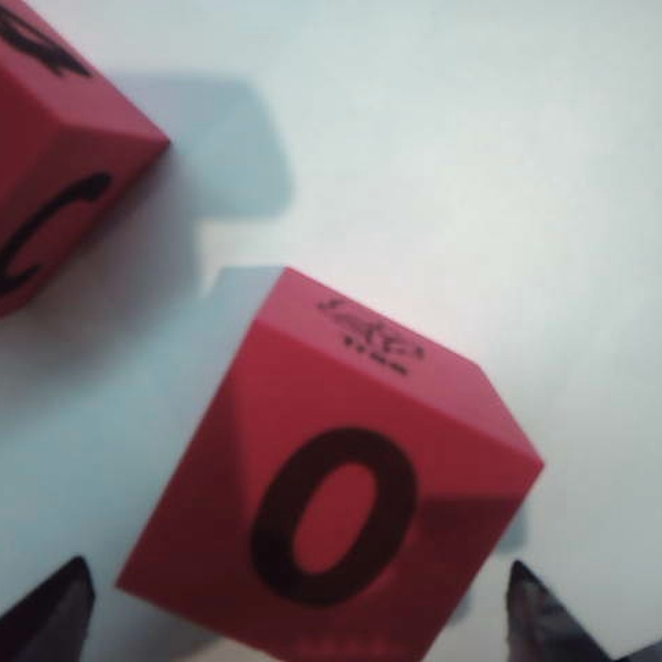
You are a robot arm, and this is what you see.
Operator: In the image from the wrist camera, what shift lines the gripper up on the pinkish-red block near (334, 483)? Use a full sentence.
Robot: The horizontal and vertical correction to target the pinkish-red block near (334, 483) is 0.6 cm right and 1.2 cm up.
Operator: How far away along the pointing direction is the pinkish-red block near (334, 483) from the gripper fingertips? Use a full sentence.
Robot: To be level with the pinkish-red block near (334, 483), the gripper must still advance 0.9 cm.
